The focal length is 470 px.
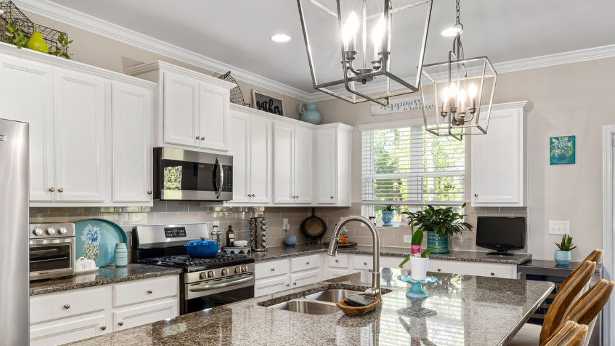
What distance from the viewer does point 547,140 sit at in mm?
4221

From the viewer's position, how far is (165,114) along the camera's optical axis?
3503mm

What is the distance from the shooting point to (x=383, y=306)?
1.97 meters

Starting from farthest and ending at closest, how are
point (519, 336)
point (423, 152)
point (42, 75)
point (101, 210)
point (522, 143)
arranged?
point (423, 152) > point (522, 143) > point (101, 210) > point (42, 75) > point (519, 336)

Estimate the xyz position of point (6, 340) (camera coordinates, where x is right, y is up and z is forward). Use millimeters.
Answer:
(-1448, -810, 2222)

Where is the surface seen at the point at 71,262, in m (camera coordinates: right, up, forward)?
(-1.43, -0.55, 2.82)

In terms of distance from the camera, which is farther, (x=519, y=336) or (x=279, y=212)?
(x=279, y=212)

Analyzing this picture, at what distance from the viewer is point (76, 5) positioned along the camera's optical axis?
321 centimetres

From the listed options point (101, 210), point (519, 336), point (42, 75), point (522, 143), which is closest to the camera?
point (519, 336)

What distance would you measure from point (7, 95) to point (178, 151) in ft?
3.89

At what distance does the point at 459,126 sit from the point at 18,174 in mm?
2206

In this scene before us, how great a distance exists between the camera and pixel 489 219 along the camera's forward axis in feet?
14.1

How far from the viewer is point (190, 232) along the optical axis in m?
4.09

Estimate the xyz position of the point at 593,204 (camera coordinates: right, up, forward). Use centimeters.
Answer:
(243, -28, 398)

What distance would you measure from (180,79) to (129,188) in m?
0.92

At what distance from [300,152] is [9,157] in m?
3.03

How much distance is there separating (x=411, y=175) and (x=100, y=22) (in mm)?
3194

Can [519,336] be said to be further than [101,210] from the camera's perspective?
No

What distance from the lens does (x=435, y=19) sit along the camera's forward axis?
3401 millimetres

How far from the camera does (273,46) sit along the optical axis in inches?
157

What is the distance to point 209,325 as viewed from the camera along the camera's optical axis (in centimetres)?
163

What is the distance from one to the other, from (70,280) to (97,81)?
1305mm

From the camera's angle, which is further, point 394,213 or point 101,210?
point 394,213
